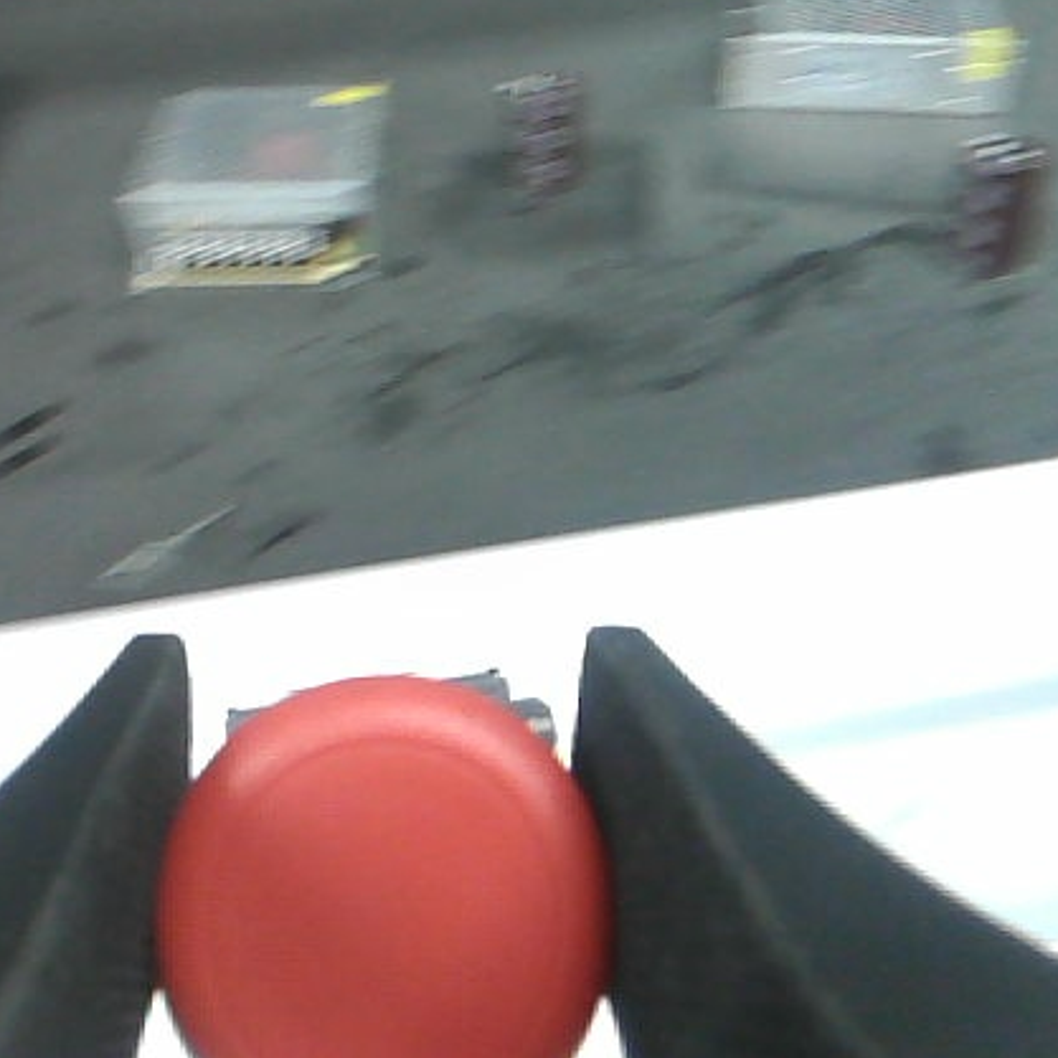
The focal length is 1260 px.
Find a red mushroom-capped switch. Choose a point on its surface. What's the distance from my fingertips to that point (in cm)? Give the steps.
Where the fingertips would meet: pixel (394, 712), depth ≈ 12.0 cm
Red mushroom-capped switch: pixel (384, 891), depth ≈ 8.2 cm
Ahead = object depth − fingertip depth = 8.2 − 12.0 = -3.8 cm
Right of the fingertips ≈ -0.1 cm
Down from the fingertips ≈ 0.2 cm
Straight-line distance = √(ahead² + right² + down²) = √((-3.8)² + (-0.1)² + 0.2²) = 3.8 cm
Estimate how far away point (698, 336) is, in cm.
49.4
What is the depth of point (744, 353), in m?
0.48
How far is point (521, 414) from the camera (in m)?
0.46
